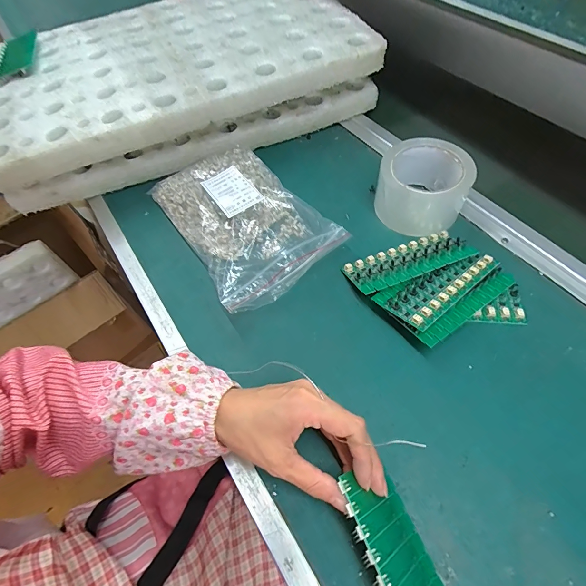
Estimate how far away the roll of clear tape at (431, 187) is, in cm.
41.1
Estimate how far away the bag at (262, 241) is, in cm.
41.7
